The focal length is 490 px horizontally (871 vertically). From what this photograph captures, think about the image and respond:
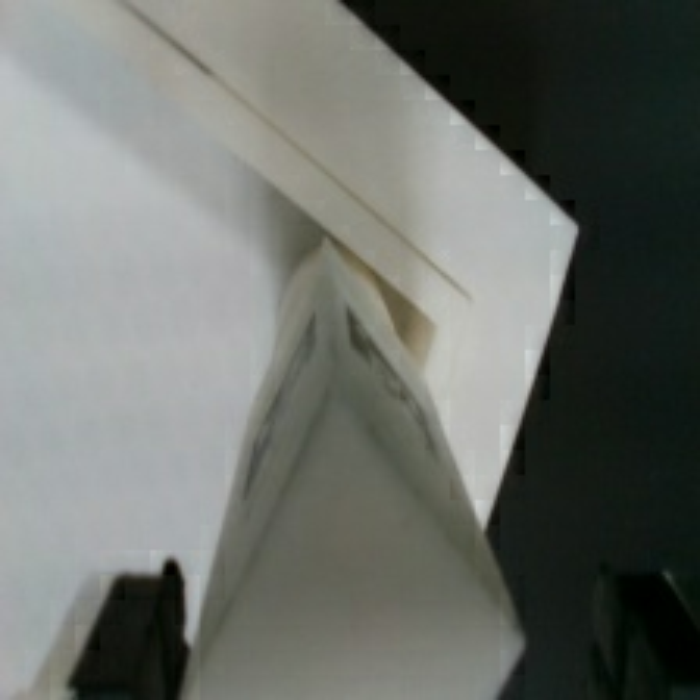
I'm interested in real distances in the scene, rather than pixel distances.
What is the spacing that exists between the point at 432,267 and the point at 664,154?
0.084 m

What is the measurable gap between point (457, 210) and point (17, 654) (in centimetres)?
15.2

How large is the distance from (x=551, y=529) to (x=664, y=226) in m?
0.064

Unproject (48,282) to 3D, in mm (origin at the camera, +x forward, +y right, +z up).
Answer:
(137, -85, 10)

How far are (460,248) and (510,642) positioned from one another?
69mm

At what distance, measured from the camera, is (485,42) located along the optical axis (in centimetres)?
14.1

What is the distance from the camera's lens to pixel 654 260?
155mm

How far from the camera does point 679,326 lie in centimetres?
15.9

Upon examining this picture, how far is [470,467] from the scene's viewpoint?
0.422 ft

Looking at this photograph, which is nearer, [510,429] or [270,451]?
[270,451]

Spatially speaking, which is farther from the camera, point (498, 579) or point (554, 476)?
point (554, 476)

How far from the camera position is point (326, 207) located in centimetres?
11.5

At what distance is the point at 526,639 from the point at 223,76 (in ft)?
0.461

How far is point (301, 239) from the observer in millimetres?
141

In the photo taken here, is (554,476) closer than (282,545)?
No

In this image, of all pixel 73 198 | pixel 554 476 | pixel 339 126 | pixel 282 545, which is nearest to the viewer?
pixel 282 545

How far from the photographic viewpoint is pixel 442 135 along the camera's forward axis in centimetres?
11.5

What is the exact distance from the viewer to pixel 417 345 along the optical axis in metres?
0.125

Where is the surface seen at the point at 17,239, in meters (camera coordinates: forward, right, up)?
(0.135, -0.092, 0.016)

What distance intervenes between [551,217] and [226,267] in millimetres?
87

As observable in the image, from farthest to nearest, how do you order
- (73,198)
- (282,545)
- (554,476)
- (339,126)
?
(554,476)
(73,198)
(339,126)
(282,545)

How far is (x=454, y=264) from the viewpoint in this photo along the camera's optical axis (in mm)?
120

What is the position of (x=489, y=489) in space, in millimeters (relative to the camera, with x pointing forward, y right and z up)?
(130, 35, -21)
